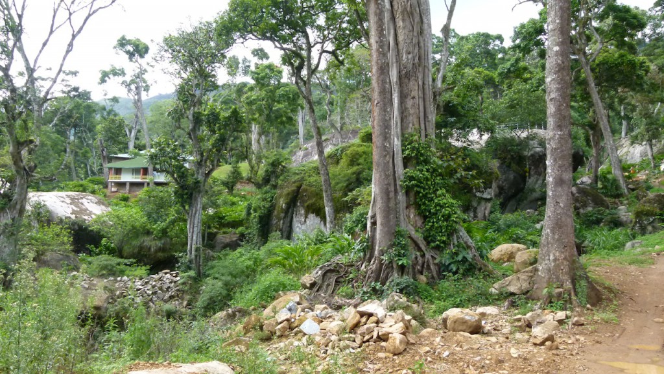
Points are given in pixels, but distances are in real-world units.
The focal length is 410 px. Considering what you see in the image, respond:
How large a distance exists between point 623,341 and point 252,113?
2292cm

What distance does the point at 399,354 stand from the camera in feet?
14.7

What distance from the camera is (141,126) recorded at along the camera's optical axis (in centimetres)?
4991

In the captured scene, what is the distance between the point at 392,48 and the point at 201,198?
8913mm

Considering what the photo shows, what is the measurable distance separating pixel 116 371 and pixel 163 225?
1349 centimetres

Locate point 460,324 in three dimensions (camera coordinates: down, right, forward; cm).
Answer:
(173, 162, 514)

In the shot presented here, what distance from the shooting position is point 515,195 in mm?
17297

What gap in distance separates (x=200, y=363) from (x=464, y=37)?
127ft

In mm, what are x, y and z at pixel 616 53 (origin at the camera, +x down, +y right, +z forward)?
(-5352, 11419, 16328)

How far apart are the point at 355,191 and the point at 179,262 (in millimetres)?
7042

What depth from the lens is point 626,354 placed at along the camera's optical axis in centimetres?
435

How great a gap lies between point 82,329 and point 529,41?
17996 mm

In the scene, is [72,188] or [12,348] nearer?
[12,348]

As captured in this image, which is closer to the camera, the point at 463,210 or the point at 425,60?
the point at 425,60

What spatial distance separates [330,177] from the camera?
15.1 meters

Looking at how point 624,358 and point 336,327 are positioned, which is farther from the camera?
point 336,327

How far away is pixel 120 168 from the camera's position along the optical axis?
122ft

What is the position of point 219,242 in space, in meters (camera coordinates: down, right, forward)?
(2.39, -4.82, 17.47)

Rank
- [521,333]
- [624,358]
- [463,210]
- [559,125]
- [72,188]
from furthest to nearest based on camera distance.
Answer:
1. [72,188]
2. [463,210]
3. [559,125]
4. [521,333]
5. [624,358]

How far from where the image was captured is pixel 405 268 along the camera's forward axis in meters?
7.50

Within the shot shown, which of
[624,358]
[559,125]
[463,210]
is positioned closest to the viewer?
[624,358]

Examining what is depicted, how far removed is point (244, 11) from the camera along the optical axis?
13.7m

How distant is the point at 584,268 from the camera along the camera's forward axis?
6109 millimetres
